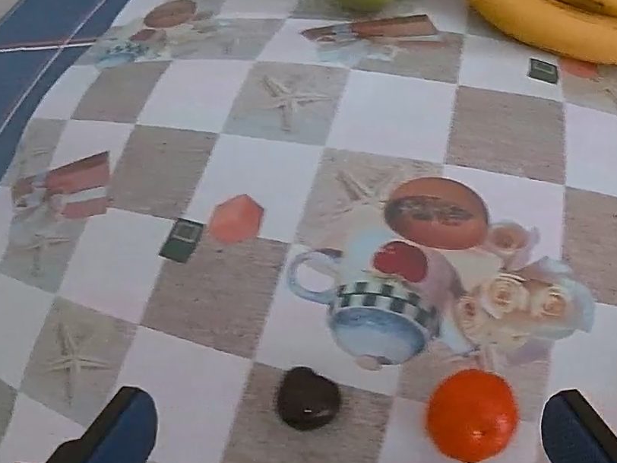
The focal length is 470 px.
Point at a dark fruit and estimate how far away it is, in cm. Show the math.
Pixel: (308, 397)
Edge pixels: (279, 385), (335, 417)
Size in pixels = √((335 - 279)² + (417 - 385)²) = 64 px
Physical size ≈ 2.7 cm
Depth = focal length · physical size / size in pixels = 470 · 2.7 / 64 = 19.8 cm
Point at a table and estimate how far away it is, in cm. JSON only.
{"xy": [504, 145], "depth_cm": 24.8}
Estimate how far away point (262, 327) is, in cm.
22.0
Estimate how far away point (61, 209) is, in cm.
26.9
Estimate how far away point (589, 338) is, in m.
0.197
